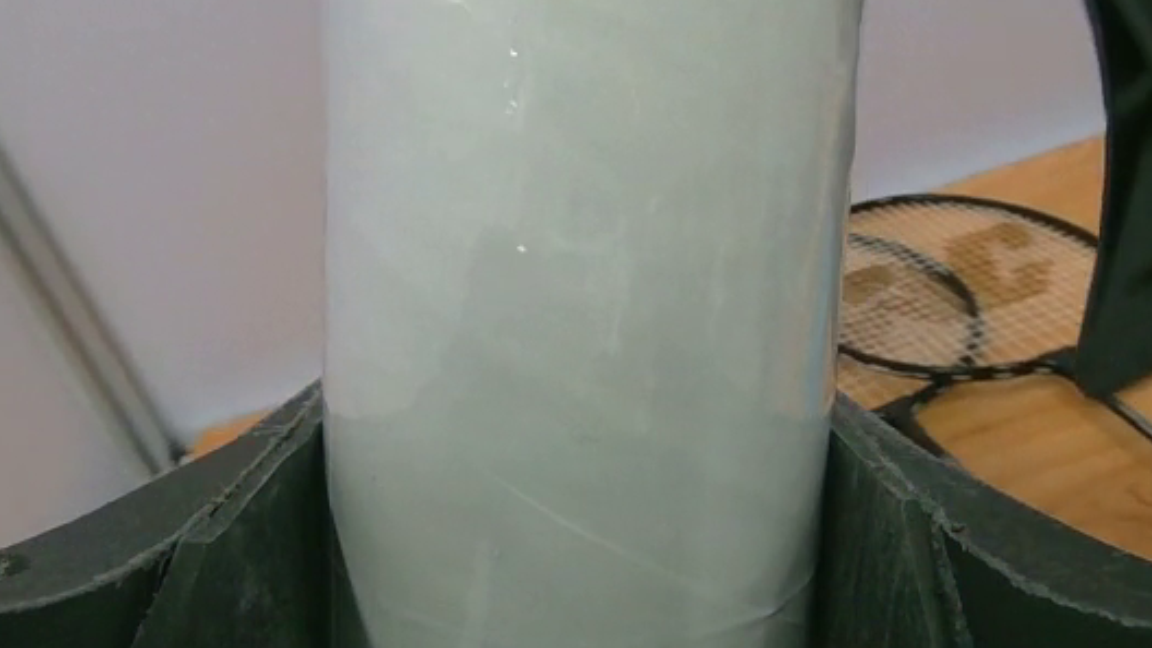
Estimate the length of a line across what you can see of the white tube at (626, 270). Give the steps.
Physical size ≈ 5.5 cm
Opposite edges: (328, 269), (837, 271)
Size in pixels = √((837 − 328)² + (271 − 269)²) = 509 px
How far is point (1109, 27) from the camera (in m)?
0.242
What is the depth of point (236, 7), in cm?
61.5
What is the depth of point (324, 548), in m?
0.117
